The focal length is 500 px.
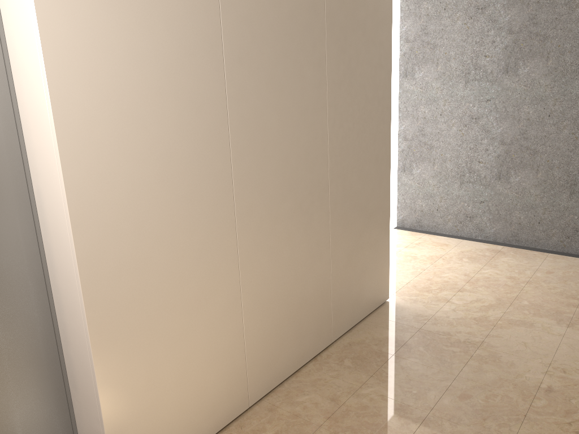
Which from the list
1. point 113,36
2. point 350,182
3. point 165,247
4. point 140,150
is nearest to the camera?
point 113,36

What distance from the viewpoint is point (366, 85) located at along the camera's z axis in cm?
316

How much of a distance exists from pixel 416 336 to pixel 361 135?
1363 millimetres

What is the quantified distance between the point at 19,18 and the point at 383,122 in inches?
92.2

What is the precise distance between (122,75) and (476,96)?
3.93 m

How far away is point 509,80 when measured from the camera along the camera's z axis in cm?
462

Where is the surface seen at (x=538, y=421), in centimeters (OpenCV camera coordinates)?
(122, 101, 246)

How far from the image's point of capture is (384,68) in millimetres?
3321

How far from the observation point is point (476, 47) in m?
4.73

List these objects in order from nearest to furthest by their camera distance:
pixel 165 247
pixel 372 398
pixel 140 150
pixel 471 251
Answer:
pixel 140 150 < pixel 165 247 < pixel 372 398 < pixel 471 251

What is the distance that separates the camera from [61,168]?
1666 millimetres

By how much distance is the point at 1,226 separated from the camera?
68.1 inches

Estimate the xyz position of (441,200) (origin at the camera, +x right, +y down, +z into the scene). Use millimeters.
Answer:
(1607, -171, 5306)

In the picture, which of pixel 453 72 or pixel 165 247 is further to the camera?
pixel 453 72

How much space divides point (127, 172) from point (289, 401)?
5.08 ft

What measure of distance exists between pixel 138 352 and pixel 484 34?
13.9 feet

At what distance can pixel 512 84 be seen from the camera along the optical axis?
462cm

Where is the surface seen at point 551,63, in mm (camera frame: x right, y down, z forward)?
(2288, -1348, 4388)

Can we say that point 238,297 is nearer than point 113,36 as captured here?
No

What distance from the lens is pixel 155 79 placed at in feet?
6.28

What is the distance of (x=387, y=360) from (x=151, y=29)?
2256mm

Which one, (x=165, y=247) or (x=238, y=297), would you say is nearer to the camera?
(x=165, y=247)

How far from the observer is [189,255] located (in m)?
2.17
